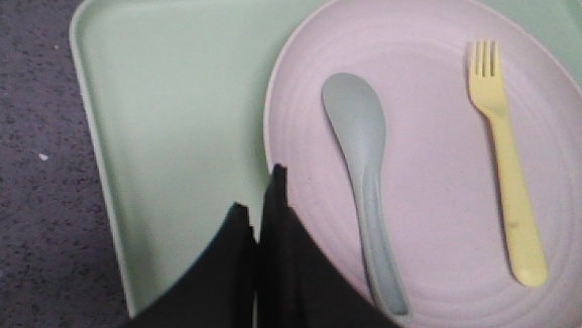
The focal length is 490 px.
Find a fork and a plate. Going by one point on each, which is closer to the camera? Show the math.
Fork: pixel (527, 259), depth: about 28.6 cm
Plate: pixel (401, 35), depth: about 32.9 cm
Depths: 28.6 < 32.9
Closer to the camera: fork
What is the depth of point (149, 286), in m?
0.24
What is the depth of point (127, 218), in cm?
24.7
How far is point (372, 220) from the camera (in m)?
0.27
